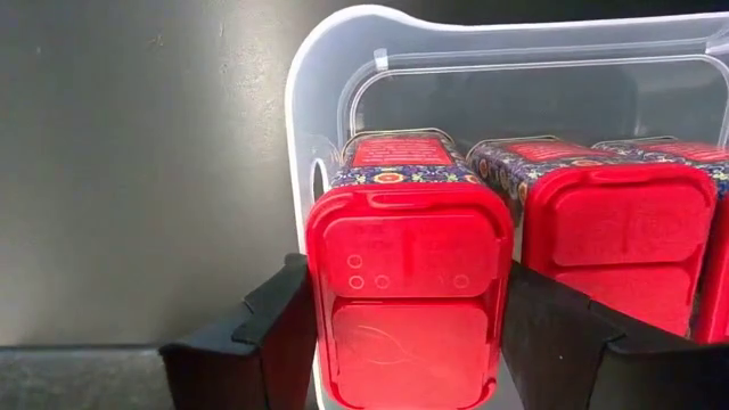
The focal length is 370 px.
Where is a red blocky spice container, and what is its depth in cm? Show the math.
Pixel: (411, 228)
Endpoints: (310, 269), (508, 269)
Span in the image = 508 − 310 = 198 px
Actual span ≈ 4.8 cm
Depth = focal length × actual span / span in the image = 370 × 4.8 / 198 = 9.0 cm
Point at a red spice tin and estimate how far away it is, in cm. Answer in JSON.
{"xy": [710, 329], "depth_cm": 10.7}
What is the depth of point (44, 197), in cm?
18.7
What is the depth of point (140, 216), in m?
0.189
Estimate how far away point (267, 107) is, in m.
0.172
